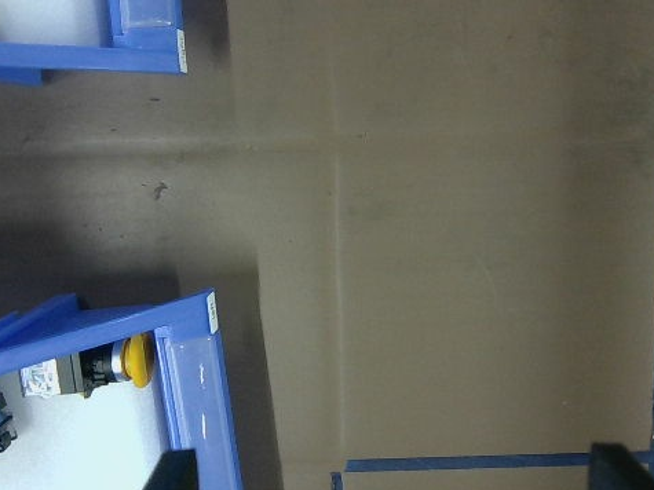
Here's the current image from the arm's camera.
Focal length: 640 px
The spot at (466, 44) and the spot at (123, 146): distance? (in cm)
=> ~24.2 centimeters.
how far between the spot at (563, 64) and the spot at (98, 77)
(in cm)
=> ~31.2 centimeters.
What depth does the camera see the spot at (225, 336) at? (in cm)
=> ~46.0 centimeters.
Tell me the distance from the viewpoint to the spot at (563, 64). (in cm)
=> ~42.0 centimeters.
What's the z-distance of the spot at (466, 44) from the camera? (in cm)
=> ~41.9 centimeters.
Let me know the depth of the spot at (98, 77). (in cm)
=> ~42.9 centimeters.
Let me know the depth of the spot at (528, 362). (in cm)
=> ~45.8 centimeters.
